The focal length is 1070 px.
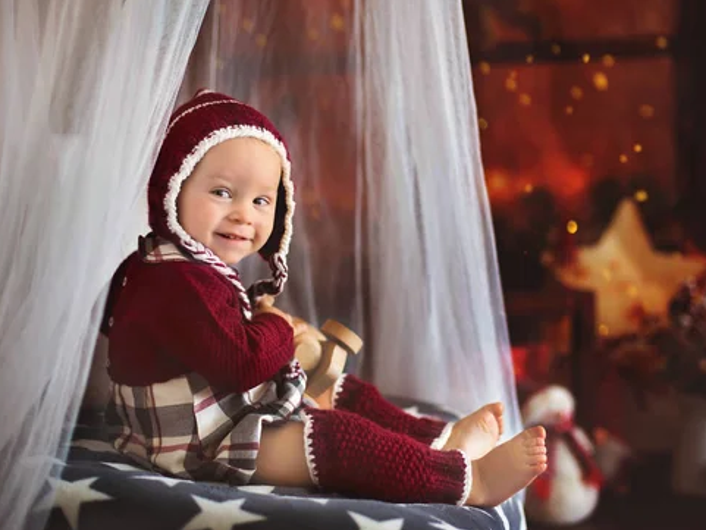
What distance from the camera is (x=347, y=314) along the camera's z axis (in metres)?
2.06

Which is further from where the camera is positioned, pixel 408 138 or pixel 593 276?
pixel 593 276

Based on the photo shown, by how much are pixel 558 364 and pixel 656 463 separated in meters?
0.37

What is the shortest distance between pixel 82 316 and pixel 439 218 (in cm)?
67

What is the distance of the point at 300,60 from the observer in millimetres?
1855

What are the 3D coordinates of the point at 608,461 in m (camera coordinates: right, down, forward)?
(0.65, 0.50, 2.72)

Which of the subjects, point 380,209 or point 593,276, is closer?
point 380,209

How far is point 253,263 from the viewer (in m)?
1.96

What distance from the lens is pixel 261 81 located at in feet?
6.09

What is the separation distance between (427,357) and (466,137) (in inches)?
18.4

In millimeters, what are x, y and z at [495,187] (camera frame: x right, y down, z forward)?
(405, -221, 3037)

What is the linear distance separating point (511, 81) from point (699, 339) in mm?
895

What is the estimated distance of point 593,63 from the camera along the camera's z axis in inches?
119

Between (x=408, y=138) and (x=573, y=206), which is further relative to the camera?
(x=573, y=206)

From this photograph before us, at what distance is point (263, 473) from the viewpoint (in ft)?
4.62

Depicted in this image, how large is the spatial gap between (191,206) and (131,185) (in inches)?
4.8

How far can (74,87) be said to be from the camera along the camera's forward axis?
1.30 m

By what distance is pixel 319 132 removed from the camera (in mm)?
1955

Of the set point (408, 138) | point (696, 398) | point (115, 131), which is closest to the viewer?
point (115, 131)

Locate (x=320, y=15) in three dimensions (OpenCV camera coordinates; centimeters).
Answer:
(-5, -42, 179)

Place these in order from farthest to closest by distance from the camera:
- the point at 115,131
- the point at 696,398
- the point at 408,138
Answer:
the point at 696,398 → the point at 408,138 → the point at 115,131

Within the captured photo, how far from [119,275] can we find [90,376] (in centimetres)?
34

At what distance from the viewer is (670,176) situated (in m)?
2.99
